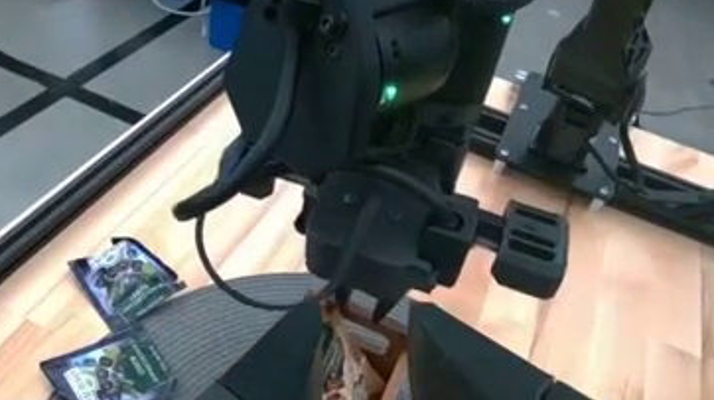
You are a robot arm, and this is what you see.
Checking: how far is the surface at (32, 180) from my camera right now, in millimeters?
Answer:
About 1722 mm.
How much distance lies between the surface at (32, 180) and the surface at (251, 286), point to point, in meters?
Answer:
About 1.469 m.
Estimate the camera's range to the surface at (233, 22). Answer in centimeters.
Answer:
About 232.9 cm.
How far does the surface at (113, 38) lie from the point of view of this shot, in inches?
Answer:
About 92.4 in.
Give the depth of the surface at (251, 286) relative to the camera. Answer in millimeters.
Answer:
About 511 mm.
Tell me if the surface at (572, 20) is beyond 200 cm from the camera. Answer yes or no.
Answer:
Yes.
